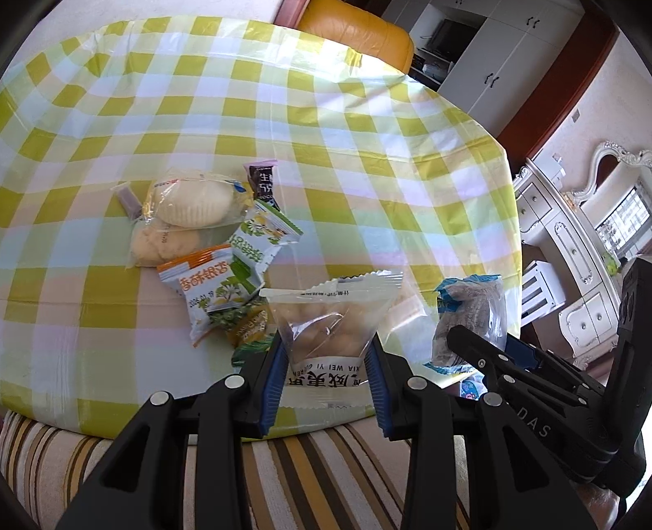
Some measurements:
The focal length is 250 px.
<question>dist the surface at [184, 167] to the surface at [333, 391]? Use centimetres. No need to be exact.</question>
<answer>It comes to 28 centimetres.</answer>
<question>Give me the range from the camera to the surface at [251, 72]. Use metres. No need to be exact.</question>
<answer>Its depth is about 0.37 metres.</answer>
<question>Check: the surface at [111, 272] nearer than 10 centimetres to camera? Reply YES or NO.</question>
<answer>NO</answer>
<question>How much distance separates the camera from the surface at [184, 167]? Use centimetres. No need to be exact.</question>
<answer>About 25 centimetres.</answer>
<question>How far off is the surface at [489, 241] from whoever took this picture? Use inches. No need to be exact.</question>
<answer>Approximately 14 inches.</answer>
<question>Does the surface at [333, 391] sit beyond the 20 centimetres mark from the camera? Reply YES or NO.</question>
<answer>NO</answer>
